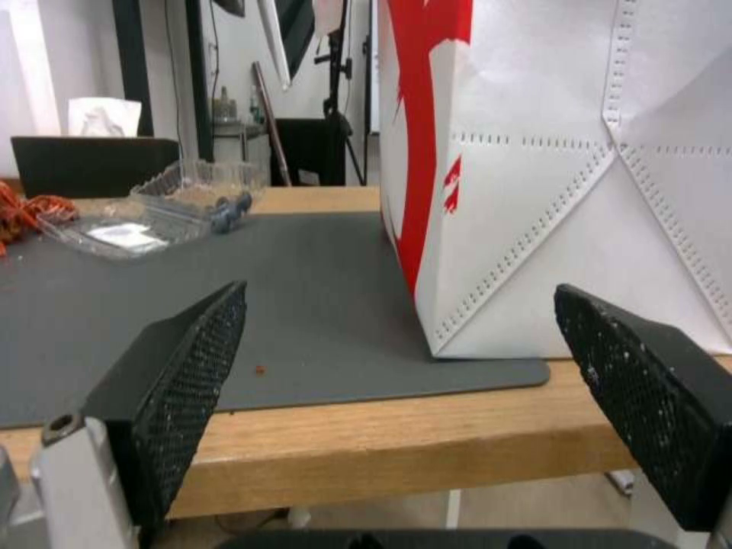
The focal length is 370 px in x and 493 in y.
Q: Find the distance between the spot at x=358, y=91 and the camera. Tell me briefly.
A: The spot at x=358, y=91 sits 257.2 cm from the camera.
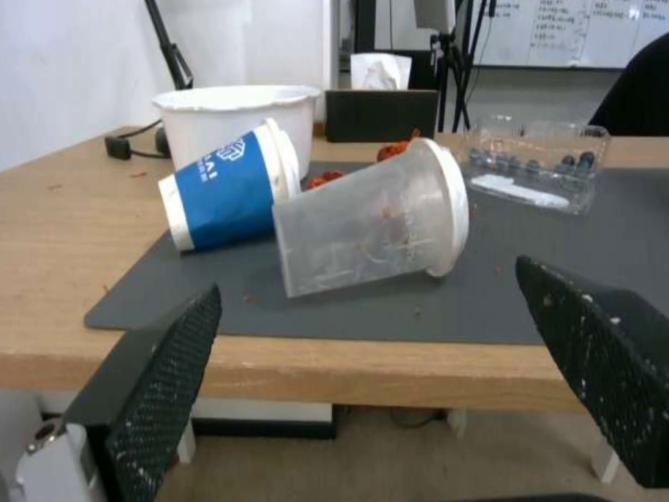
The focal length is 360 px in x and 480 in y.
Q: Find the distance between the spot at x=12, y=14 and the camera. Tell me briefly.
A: The spot at x=12, y=14 sits 77.3 cm from the camera.
